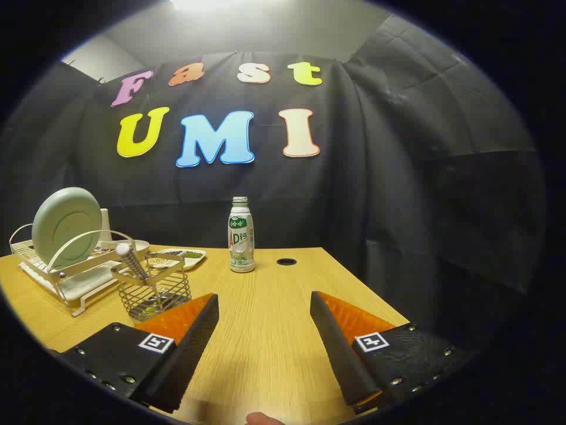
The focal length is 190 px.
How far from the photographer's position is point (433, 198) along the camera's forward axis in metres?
0.501

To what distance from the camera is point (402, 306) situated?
0.525 m

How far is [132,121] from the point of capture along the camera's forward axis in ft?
2.125

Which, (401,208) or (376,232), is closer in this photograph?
(401,208)

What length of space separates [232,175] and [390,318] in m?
0.744

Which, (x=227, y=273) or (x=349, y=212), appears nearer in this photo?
(x=227, y=273)

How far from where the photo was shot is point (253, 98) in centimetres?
76.0

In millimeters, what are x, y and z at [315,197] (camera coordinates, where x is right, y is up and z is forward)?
(134, 72, 791)

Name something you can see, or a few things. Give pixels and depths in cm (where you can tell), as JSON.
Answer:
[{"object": "small flat tray", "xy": [181, 258], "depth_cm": 22.8}, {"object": "wooden table", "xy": [263, 331], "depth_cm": 19.5}, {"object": "bottle", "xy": [241, 235], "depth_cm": 41.9}, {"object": "white dish rack", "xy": [74, 274]}, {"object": "wire basket", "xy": [151, 289]}]

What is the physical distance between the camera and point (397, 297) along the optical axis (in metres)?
0.561

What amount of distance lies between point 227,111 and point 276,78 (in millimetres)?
367

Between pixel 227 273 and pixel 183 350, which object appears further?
pixel 227 273

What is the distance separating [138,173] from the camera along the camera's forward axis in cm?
67.4

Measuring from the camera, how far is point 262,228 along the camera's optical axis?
770 mm

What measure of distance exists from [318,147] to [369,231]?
0.461m

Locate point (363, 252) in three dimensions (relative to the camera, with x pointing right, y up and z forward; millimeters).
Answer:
(347, -193, 760)

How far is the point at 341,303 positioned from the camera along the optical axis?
0.119m

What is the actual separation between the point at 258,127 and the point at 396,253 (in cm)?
80.7
